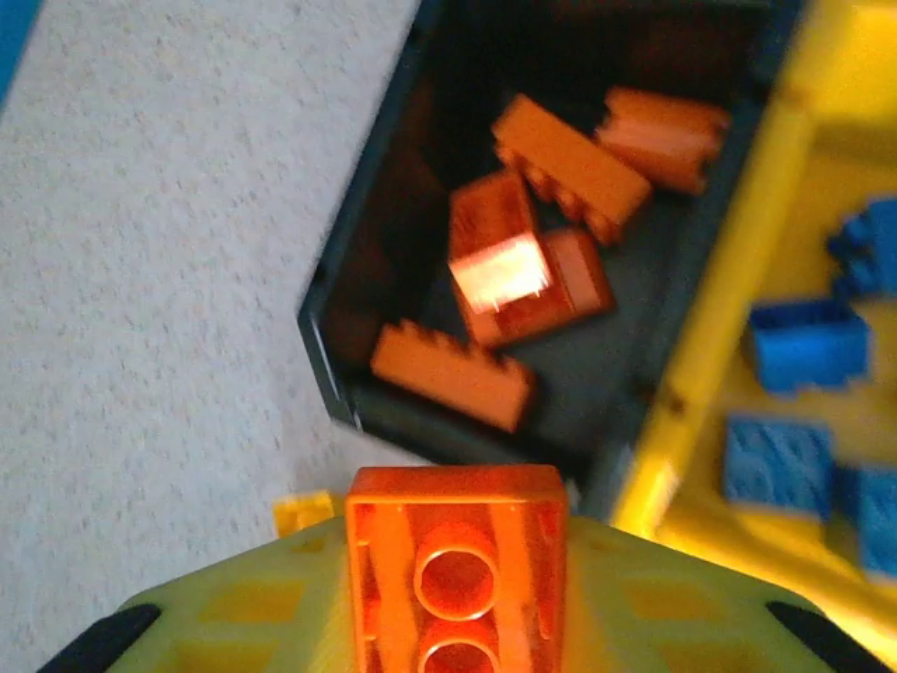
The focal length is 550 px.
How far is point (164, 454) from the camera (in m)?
0.303
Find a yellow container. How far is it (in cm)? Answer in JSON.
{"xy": [823, 154], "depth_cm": 20.5}
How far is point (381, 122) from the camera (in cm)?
18.8
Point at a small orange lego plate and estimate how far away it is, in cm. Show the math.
Pixel: (667, 136)
Edge pixels: (647, 177), (671, 96)
Size in pixels = sqrt((671 - 647)^2 + (177 - 96)^2) = 84 px
Actual size: about 3.0 cm
Depth = focal length * actual size / size in pixels = 550 * 3.0 / 84 = 19.6 cm
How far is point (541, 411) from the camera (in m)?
0.233
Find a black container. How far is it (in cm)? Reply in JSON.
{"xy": [474, 52], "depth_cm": 21.2}
